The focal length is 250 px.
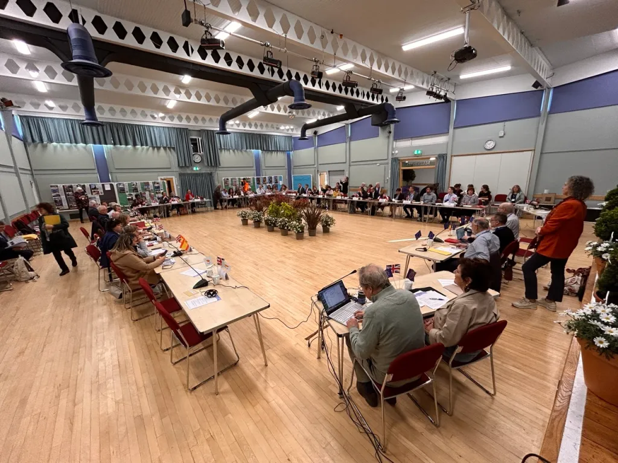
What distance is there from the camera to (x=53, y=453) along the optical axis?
5.79ft

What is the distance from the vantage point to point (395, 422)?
191 cm

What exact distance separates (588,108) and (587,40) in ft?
6.86

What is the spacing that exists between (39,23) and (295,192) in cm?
1218

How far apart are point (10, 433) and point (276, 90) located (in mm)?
7781

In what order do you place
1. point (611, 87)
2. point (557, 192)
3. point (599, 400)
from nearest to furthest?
point (599, 400)
point (611, 87)
point (557, 192)

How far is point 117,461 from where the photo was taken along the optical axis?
1.70 meters

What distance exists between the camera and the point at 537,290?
3629mm

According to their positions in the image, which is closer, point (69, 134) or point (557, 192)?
point (557, 192)

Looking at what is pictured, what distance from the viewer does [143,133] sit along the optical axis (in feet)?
40.3

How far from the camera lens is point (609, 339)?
1286 mm

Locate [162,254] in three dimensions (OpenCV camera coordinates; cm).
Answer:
(-223, 34, 376)

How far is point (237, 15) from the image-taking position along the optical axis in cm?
414

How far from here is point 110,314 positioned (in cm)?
353

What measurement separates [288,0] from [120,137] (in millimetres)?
11115

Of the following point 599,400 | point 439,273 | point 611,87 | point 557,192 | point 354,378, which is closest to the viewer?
point 599,400

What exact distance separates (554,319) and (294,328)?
3254mm

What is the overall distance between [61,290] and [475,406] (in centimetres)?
614

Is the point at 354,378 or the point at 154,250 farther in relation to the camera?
the point at 154,250

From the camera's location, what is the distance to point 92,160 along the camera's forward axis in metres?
11.4

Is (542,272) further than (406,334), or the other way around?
(542,272)

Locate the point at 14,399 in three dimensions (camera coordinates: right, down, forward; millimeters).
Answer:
(-2619, 1496, 2209)

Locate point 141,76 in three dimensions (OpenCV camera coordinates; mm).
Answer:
(-5415, -5005, 8023)
